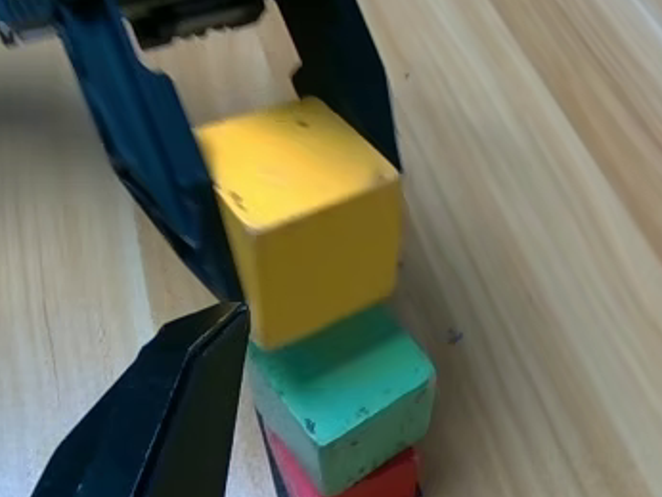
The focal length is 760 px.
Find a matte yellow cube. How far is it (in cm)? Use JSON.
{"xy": [308, 195], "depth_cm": 17.5}
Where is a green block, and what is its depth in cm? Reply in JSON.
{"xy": [347, 392], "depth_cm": 21.3}
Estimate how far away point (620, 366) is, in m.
0.301
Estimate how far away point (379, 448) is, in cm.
22.9
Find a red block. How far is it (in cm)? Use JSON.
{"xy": [385, 492], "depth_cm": 25.1}
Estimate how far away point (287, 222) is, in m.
0.169
